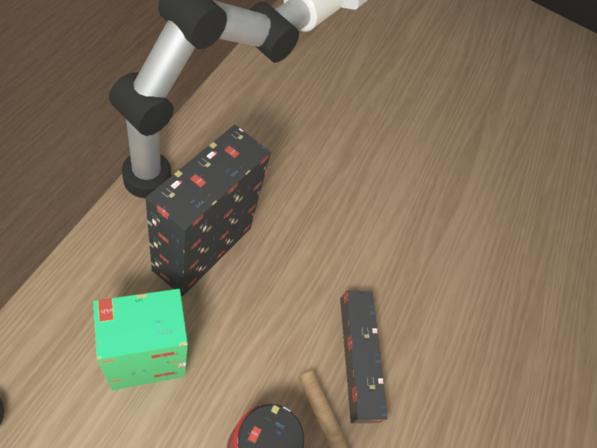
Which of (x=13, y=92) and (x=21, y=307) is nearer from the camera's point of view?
(x=21, y=307)

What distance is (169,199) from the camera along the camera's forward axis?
0.611 m

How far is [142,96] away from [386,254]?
0.464 meters

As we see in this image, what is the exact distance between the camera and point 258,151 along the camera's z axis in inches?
26.46

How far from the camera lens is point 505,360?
2.749 feet

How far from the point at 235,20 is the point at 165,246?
0.305 meters

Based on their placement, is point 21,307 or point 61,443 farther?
point 21,307

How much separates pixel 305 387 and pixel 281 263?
0.660 feet

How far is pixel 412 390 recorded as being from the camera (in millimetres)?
782

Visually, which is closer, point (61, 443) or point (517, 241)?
point (61, 443)

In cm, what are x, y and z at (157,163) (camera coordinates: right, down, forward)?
(-21.7, -9.3, 80.0)

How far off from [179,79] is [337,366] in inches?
62.62

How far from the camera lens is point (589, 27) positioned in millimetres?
1340

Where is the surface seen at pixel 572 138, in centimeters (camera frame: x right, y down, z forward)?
(59.2, -18.5, 112.9)

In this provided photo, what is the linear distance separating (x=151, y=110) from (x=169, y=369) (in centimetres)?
33.5

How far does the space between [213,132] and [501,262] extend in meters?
0.564

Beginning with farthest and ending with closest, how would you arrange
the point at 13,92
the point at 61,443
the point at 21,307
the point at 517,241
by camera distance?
the point at 13,92 > the point at 517,241 > the point at 21,307 > the point at 61,443

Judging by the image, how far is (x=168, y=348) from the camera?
0.584 metres

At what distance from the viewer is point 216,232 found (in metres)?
0.709

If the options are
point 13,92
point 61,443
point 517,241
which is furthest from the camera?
point 13,92

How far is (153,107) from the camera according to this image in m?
0.674

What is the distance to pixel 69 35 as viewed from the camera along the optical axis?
204.9 cm

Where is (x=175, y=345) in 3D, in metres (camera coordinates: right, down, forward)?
(-0.137, 0.136, 0.583)
